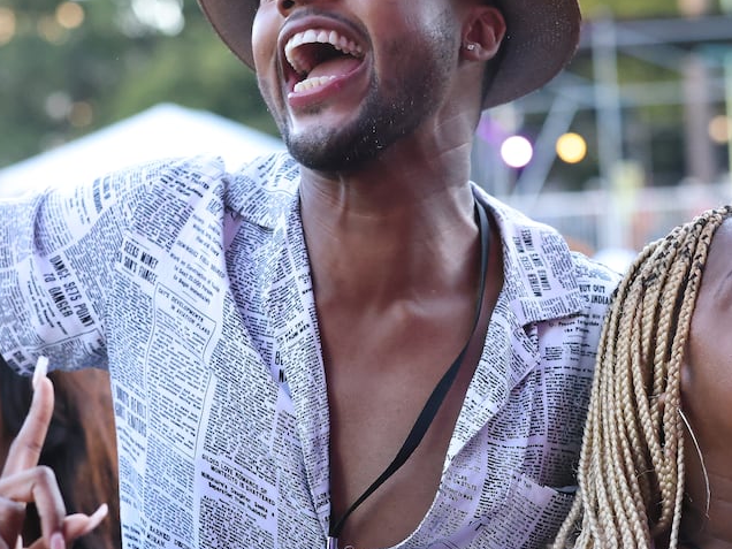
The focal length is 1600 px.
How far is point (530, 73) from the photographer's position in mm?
3241

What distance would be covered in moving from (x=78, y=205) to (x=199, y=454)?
0.52m

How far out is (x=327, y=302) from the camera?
2810 mm

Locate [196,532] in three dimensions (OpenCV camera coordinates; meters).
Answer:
(-0.28, 0.43, 2.70)

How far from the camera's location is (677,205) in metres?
17.0

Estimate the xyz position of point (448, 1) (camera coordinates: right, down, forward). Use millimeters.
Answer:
(149, -495, 2881)

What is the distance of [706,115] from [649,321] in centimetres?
2072

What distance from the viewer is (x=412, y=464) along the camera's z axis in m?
2.66

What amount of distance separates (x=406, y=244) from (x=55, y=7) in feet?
93.0

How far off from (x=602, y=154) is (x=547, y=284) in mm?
23897

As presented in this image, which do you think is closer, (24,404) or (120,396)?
(120,396)

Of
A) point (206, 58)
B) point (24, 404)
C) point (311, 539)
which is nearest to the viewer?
point (311, 539)

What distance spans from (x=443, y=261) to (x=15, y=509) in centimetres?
112

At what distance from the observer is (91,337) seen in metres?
2.89

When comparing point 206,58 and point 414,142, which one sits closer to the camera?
point 414,142

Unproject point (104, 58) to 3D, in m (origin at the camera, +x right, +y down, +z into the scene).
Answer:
(-4.83, -4.01, 29.82)

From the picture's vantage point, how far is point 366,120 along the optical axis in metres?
2.65

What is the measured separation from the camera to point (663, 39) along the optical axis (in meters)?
19.3

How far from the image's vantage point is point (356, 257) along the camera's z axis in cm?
281

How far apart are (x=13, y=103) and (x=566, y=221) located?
1516 cm

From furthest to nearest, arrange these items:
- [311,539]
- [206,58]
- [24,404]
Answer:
[206,58], [24,404], [311,539]

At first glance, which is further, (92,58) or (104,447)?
(92,58)

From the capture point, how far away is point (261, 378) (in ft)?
8.79
